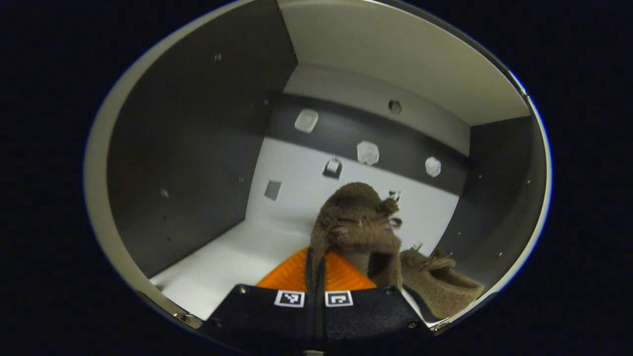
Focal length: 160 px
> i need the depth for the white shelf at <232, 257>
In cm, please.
18.3 cm.
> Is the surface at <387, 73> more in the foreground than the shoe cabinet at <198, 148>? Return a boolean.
False
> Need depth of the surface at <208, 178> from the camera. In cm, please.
16.8 cm.
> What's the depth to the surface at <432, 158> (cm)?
26.8 cm.
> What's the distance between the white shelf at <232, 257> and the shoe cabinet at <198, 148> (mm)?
175 mm.
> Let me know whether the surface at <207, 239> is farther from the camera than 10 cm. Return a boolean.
True
